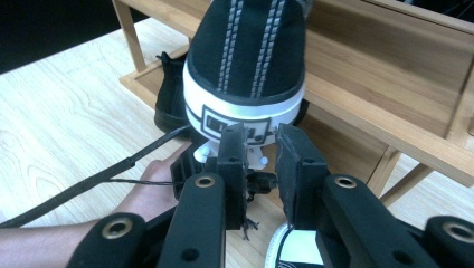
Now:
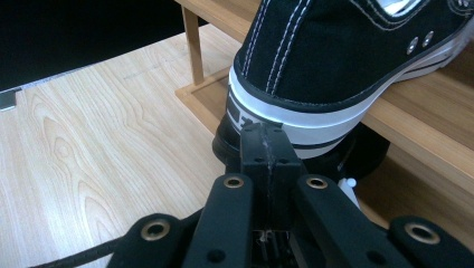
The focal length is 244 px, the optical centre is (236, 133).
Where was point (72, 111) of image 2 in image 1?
[14, 105]
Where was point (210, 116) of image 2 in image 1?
[153, 97]
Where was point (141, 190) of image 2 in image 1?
[91, 165]
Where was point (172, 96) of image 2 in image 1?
[117, 83]
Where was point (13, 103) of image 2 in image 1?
out of view
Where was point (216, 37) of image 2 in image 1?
[157, 29]
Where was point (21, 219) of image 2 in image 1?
out of view
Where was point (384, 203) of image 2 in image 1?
hidden
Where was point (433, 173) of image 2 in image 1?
[343, 123]
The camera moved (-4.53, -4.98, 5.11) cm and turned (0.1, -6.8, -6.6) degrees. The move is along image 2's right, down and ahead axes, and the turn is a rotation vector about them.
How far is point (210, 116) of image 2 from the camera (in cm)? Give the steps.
Match in image 1: (153, 97)
Lens distortion: small
Corrected for the turn = (153, 97) rotated by (-0.1, 6.8, 6.6) degrees = (189, 91)
Parallax in y = 91 - 116 = -25 px
Pixels from centre = 91 - 133 = -42 px
Depth = (focal length * move down - pixels from centre * move ahead) / parallax = (244 * (-4.98) - (-42) * 5.11) / (-25) = (-1215.12 - (-214.62)) / (-25) = -1000.5 / (-25) = 40.0 cm
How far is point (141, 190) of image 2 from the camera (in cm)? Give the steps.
Match in image 1: (91, 165)
Lens distortion: small
Corrected for the turn = (91, 165) rotated by (-0.1, 6.8, 6.6) degrees = (125, 149)
Parallax in y = 149 - 190 = -41 px
Pixels from centre = 149 - 133 = 16 px
Depth = (focal length * move down - pixels from centre * move ahead) / parallax = (244 * (-4.98) - 16 * 5.11) / (-41) = (-1215.12 - 81.76) / (-41) = -1296.88 / (-41) = 31.6 cm
